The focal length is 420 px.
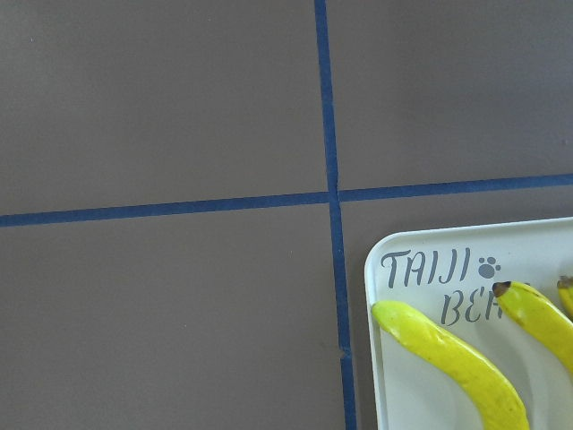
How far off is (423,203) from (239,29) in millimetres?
219

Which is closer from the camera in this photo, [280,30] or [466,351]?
[466,351]

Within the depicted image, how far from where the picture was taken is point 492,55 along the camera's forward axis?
1.191 ft

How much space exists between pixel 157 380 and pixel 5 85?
28.5 centimetres

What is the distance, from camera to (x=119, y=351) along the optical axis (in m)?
0.359

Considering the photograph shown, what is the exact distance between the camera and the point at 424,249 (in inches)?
14.24

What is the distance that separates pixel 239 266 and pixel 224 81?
6.32 inches

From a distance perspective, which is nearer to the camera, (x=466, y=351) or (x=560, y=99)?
(x=466, y=351)

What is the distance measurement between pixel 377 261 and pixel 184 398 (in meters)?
0.204

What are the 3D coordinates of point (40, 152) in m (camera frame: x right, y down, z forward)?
(-0.211, -0.056, 0.357)

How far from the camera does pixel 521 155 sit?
1.195 ft

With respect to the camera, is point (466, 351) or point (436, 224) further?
point (436, 224)

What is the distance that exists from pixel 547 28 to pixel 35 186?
0.467m

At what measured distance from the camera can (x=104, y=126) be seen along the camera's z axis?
1.173 ft

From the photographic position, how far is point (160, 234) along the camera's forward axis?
0.359 meters

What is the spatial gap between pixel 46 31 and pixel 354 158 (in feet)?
0.940

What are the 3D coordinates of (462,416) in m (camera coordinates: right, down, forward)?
(0.154, 0.174, 0.364)

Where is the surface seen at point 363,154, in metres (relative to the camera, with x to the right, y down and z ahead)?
(0.066, -0.055, 0.362)

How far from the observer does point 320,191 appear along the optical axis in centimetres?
36.1

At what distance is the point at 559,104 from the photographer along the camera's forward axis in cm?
36.4

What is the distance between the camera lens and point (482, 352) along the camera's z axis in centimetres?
36.5
